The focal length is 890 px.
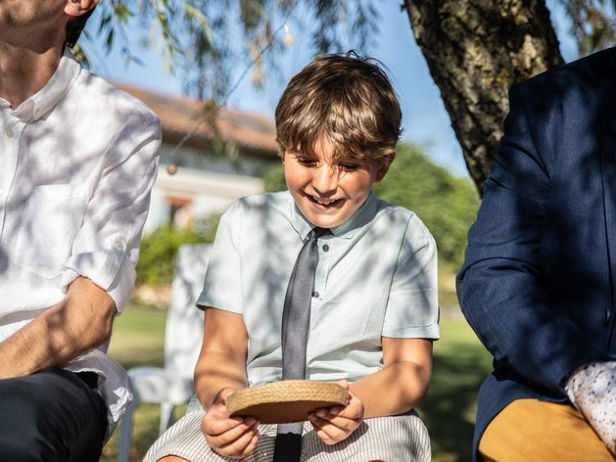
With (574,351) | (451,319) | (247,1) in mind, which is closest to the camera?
(574,351)

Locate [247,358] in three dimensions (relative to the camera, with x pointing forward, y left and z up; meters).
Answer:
(2.60, 0.18, -0.37)

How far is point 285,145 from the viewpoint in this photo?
2.50 m

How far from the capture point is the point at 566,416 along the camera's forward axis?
75.5 inches

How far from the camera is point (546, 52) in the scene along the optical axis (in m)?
3.35

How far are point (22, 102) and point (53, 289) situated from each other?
0.56 metres

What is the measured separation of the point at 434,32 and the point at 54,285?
174 centimetres

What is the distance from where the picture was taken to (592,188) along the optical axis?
6.75ft

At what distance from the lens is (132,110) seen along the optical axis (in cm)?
273

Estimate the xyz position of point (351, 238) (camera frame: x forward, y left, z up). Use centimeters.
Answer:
(261, -13, -2)

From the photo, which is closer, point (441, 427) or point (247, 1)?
point (247, 1)

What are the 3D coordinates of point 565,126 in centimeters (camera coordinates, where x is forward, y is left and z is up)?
(211, -61, 25)

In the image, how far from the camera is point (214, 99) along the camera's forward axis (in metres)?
5.21

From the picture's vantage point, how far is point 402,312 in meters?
2.54

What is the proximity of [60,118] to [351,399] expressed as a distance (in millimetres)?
1261

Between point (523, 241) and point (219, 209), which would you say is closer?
point (523, 241)

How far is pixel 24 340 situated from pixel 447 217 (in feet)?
61.9

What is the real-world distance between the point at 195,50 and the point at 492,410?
12.2 ft

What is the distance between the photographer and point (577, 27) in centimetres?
461

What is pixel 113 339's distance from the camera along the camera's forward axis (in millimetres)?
13765

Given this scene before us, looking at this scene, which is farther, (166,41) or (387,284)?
(166,41)

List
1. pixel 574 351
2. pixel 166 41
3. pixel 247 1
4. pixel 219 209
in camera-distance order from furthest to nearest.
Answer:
pixel 219 209, pixel 247 1, pixel 166 41, pixel 574 351

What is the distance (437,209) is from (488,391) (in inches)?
745
